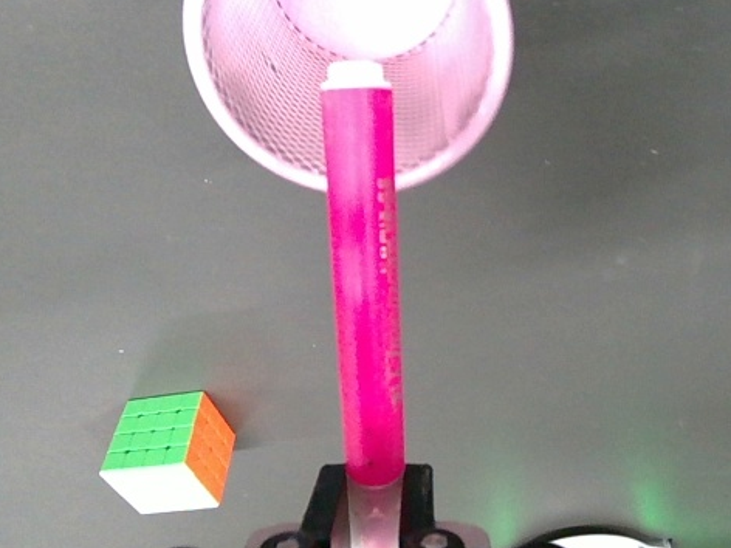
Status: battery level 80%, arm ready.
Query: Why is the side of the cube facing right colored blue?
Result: The side facing right is actually orange, not blue.
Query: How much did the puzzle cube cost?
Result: Can't tell from the photo.
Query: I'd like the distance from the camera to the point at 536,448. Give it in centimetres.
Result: The camera is 47.0 cm from the point at 536,448.
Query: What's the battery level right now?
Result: 80%
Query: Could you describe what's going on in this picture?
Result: A gripper at the bottom edge holds a bright pink marker that points toward a pale pink mesh container. A puzzle cube with green, orange and white sides sits on the dark gray surface to the left. Part of a round, dark-rimmed object shows at the bottom right.
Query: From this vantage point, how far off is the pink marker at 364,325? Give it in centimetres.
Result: Estimated at 13.7 cm.
